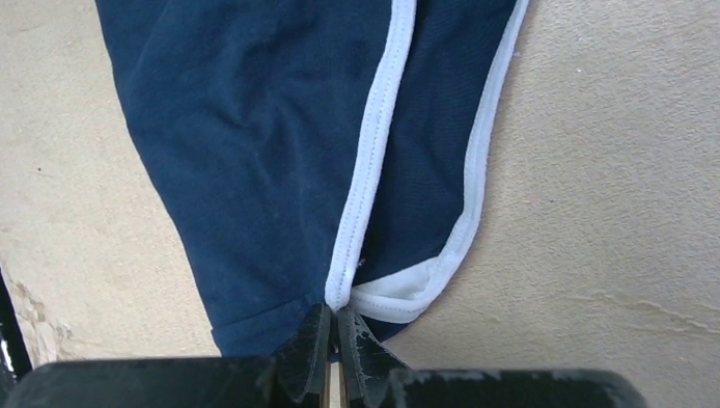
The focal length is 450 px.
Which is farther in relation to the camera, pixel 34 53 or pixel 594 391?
pixel 34 53

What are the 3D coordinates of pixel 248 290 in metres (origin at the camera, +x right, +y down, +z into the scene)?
(-0.039, 0.030, 0.156)

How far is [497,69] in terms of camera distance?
0.419 ft

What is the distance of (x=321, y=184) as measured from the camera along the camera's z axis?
144 millimetres

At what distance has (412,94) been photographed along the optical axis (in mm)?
134

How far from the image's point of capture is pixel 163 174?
0.526 ft

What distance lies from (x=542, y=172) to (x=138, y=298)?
0.18 metres

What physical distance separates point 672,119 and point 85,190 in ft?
0.76

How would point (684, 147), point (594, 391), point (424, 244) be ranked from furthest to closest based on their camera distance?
1. point (424, 244)
2. point (684, 147)
3. point (594, 391)

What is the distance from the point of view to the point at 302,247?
0.15m

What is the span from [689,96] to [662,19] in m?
0.02

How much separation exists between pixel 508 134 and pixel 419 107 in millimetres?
27

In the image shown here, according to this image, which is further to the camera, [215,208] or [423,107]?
[215,208]

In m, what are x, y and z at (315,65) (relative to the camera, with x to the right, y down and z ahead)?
(-0.014, -0.044, 0.144)

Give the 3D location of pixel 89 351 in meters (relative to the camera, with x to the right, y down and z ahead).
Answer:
(-0.141, 0.077, 0.228)

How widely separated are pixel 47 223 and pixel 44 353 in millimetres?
78

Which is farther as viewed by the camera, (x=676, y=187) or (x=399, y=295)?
(x=399, y=295)

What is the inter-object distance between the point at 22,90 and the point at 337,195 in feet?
0.63

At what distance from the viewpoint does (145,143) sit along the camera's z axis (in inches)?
6.38

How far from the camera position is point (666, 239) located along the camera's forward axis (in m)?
0.12

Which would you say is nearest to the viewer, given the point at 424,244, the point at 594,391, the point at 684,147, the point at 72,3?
the point at 594,391

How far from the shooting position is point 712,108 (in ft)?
0.36

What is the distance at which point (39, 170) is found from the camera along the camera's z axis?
0.738 ft
